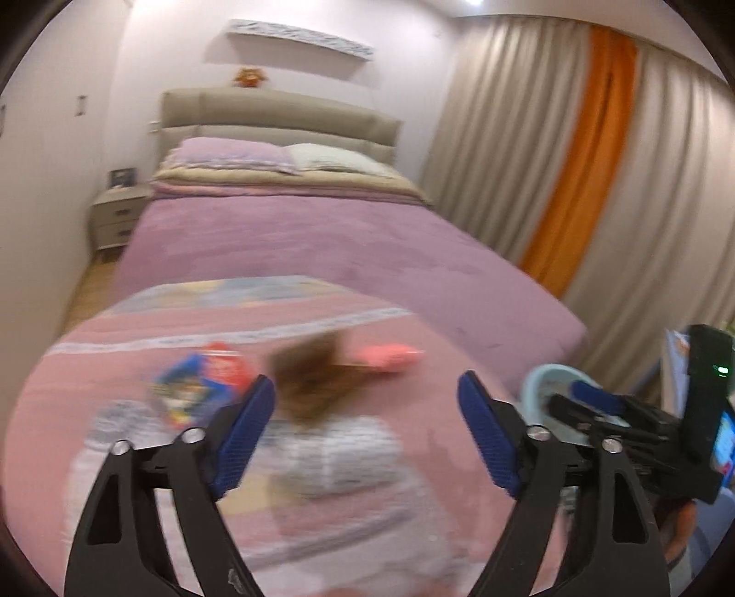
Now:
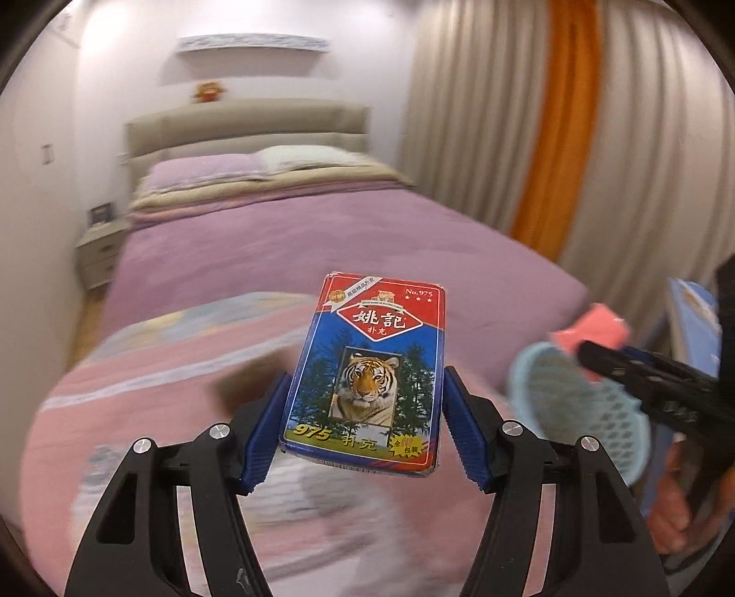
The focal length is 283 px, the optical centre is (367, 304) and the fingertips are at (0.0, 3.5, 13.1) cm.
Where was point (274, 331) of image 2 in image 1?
[317, 313]
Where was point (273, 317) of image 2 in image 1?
[315, 301]
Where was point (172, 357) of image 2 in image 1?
[209, 322]
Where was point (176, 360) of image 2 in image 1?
[213, 325]
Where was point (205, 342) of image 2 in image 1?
[245, 313]
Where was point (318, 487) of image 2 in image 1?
[352, 465]
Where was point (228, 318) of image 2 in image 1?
[269, 295]
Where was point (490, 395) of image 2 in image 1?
[511, 400]
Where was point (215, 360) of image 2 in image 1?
[259, 331]
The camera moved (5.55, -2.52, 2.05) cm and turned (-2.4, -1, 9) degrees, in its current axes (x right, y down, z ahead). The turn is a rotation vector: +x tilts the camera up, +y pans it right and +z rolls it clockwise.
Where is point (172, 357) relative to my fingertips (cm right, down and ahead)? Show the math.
In image 1: (209, 322)
Lens distortion: too large to triangulate
Depth by eye ≈ 26.3 cm
Right of the camera ≈ -22.4 cm
Down from the camera ≈ 6.0 cm
From the fingertips = (right, down, depth) - fingertips = (-22.4, 6.0, 26.3) - (0.0, 3.5, 13.1) = (-22.4, 2.5, 13.2) cm
Between the fingers? no
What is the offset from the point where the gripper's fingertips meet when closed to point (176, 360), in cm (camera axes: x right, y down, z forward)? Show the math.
In image 1: (213, 325)
Lens distortion: too large to triangulate
Depth by eye ≈ 26.0 cm
Right of the camera ≈ -21.5 cm
Down from the camera ≈ 6.2 cm
From the fingertips = (right, down, depth) - fingertips = (-21.5, 6.2, 26.0) - (0.0, 3.5, 13.1) = (-21.5, 2.7, 12.9) cm
Between the fingers? no
